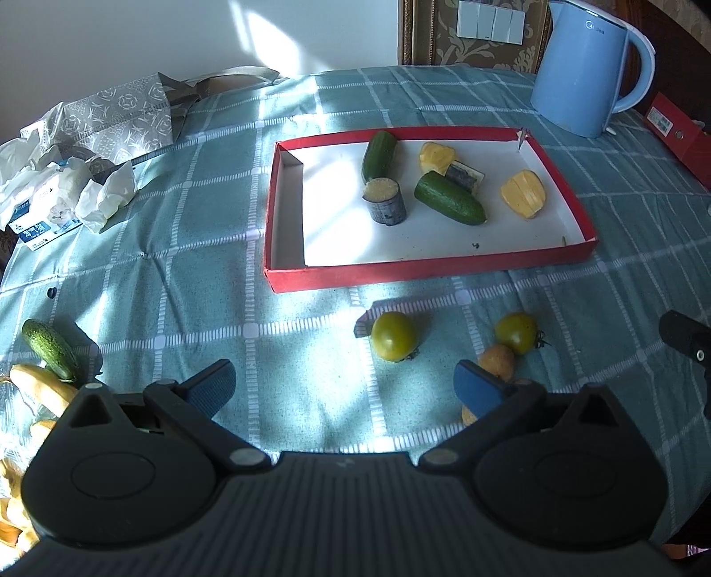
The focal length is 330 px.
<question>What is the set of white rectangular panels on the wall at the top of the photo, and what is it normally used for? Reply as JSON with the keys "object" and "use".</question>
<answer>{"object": "light switches", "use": "turning lights on and off"}</answer>
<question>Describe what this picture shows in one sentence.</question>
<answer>A two-fingered gripper is over a table with a blue-green checked cloth, on which there are cucumbers, small round green fruits, a shallow red-edged box holding several items, and a blue jug-like container with a handle.</answer>
<question>Looking at this photo, what's the depth of point (511, 266)? Answer in cm.</question>
<answer>Somewhere near 27.2 centimeters.</answer>
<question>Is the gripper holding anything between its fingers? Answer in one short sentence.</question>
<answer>No, the gripper is open and there is nothing held between its fingers.</answer>
<question>From where this photo was taken, how far away is the red tray @ (426, 271)? Answer in cm.</question>
<answer>I'd estimate 26.4 centimeters.</answer>
<question>Which one's nearer, the point @ (186, 248) or point (260, 112)?</question>
<answer>That's the point @ (186, 248).</answer>
